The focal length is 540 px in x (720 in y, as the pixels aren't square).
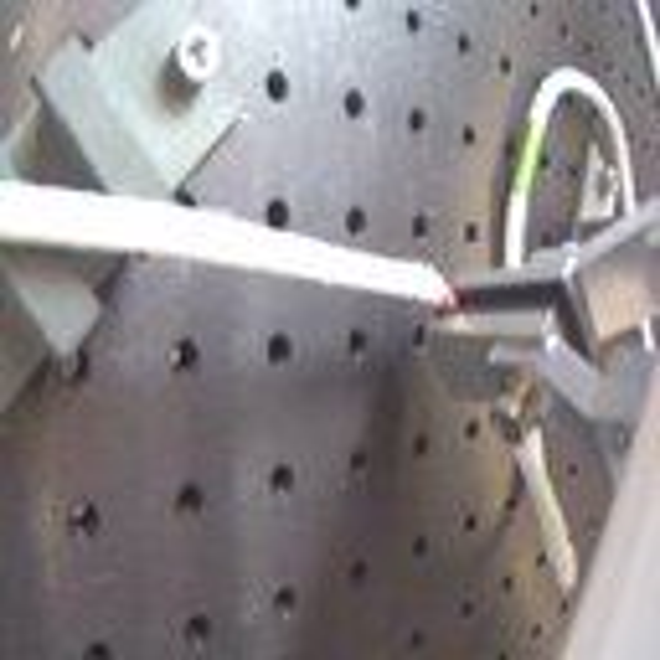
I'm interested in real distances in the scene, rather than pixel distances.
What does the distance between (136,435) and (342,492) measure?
0.06 metres

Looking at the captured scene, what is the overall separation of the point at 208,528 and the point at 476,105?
0.14 metres

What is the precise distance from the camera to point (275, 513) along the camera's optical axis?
0.434ft

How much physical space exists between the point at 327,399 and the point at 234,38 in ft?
0.24

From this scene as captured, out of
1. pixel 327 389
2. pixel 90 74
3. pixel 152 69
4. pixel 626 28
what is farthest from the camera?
pixel 626 28

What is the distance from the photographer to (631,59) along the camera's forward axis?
0.894 ft

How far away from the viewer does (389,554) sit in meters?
0.16

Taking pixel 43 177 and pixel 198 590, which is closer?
pixel 43 177

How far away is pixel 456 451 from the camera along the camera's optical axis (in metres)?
0.17

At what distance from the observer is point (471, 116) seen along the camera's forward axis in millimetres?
177

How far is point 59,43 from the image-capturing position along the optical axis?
9.7 centimetres

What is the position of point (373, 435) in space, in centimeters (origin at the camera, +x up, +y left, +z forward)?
(-2.1, -1.1, 15.1)

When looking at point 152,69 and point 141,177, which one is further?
point 152,69

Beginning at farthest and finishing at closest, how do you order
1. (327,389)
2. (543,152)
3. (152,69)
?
1. (543,152)
2. (327,389)
3. (152,69)

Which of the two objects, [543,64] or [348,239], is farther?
[543,64]

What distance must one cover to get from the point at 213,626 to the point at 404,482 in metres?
0.07

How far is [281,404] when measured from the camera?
0.13 m

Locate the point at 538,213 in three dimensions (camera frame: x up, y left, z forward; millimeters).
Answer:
(36, -81, 204)

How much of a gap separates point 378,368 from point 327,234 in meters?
0.03

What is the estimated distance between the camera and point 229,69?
121 mm

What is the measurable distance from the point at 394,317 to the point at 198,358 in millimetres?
60

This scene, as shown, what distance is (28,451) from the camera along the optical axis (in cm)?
9.6

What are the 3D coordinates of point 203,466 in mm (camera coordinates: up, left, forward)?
(-23, 30, 120)
